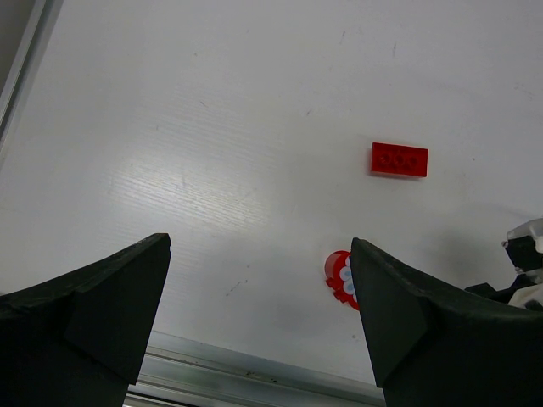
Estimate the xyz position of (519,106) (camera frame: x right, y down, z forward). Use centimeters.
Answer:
(30.5, -12.3, 40.5)

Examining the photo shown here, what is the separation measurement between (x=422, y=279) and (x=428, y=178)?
0.327m

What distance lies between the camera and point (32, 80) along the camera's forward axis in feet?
1.137

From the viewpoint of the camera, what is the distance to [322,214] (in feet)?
1.206

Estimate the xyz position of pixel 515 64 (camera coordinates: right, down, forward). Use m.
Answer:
(0.303, -0.177, 0.409)

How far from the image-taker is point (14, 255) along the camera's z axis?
33.1 cm

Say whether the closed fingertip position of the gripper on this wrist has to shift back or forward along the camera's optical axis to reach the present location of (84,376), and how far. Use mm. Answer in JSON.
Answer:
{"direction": "back", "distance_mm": 65}

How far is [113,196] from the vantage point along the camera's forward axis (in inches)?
13.57

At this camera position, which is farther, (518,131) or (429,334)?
(518,131)

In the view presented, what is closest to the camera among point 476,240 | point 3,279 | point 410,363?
point 410,363

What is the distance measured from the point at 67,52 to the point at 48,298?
14.61 inches

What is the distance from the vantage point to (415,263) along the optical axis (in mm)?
375

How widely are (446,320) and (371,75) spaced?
37.4 centimetres

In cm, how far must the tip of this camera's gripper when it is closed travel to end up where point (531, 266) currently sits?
20.2

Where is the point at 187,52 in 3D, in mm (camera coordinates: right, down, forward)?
(-93, -170, 365)

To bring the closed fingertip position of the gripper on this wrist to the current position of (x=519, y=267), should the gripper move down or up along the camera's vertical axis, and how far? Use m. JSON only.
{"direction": "down", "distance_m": 0.027}

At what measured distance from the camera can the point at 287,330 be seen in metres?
0.355

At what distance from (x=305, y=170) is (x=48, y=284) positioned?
303 mm

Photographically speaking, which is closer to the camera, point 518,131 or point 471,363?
point 471,363

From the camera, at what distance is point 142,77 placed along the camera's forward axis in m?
0.357

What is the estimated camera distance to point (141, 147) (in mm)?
351

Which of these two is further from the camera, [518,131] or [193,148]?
[518,131]

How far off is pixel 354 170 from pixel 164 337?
0.271 meters

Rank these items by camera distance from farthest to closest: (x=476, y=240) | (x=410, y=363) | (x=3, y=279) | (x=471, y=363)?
(x=476, y=240) → (x=3, y=279) → (x=410, y=363) → (x=471, y=363)

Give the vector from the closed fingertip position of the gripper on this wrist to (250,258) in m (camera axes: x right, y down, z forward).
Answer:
(-0.016, 0.038, 0.206)

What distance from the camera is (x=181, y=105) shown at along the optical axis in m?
0.359

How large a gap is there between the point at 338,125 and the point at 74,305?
342 millimetres
